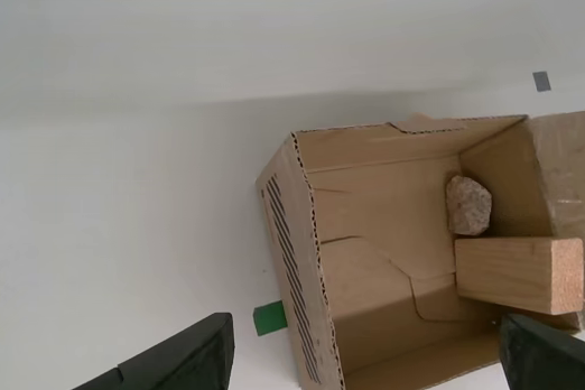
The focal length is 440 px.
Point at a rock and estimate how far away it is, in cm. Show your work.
Pixel: (467, 198)
Endpoints: (469, 178), (469, 234)
Size in pixels = 234 - 178 = 56 px
Actual size ≈ 6.0 cm
Depth = focal length * actual size / size in pixels = 440 * 6.0 / 56 = 47.1 cm
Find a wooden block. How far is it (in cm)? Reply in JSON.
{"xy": [528, 272], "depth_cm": 37.0}
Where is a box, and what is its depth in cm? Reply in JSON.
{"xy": [380, 327], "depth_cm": 43.2}
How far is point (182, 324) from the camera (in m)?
0.376
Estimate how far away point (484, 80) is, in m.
0.517
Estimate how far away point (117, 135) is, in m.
0.372
